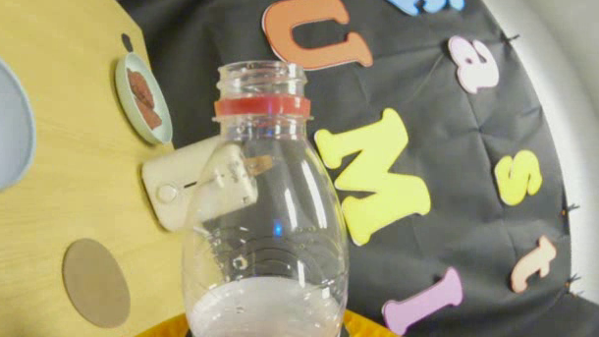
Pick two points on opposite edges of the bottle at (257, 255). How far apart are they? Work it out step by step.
True size ≈ 5.4 cm
Edge pixels: (184, 255), (347, 255)
Size in pixels = 347 - 184 = 163 px
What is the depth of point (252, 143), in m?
0.099
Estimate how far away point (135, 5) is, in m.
0.840
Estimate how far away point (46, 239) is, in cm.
24.7
